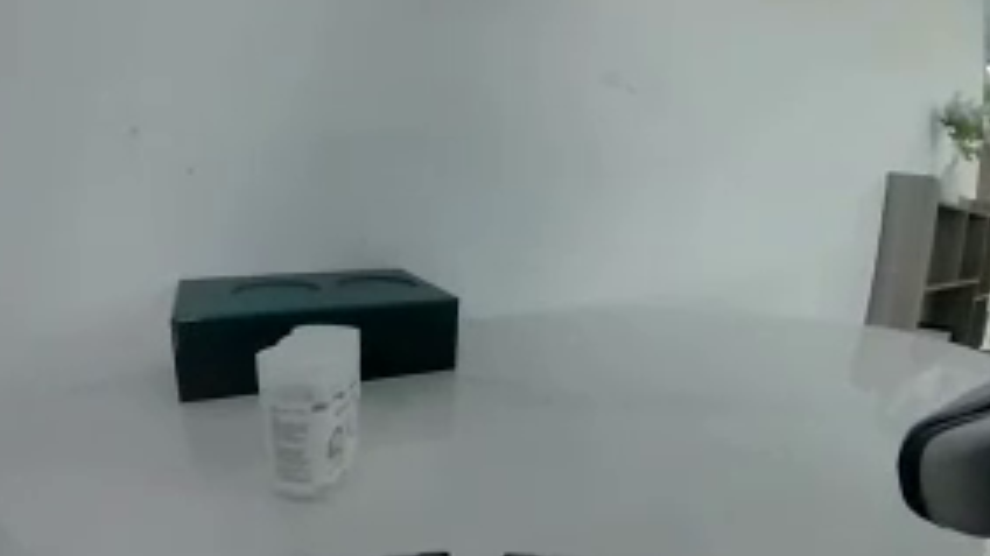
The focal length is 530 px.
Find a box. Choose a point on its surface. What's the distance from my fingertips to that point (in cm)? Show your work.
Where the fingertips would meet: at (513, 546), depth ≈ 11.0 cm
Box: at (225, 316), depth ≈ 37.6 cm
Forward = object depth - fingertip depth = 37.6 - 11.0 = 26.6 cm
Right of the fingertips ≈ -19.7 cm
Down from the fingertips ≈ -4.4 cm
Straight-line distance = √(forward² + right² + down²) = √(26.6² + (-19.7)² + (-4.4)²) = 33.4 cm
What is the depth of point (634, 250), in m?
0.753
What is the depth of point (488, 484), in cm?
30.6
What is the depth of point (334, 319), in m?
0.418
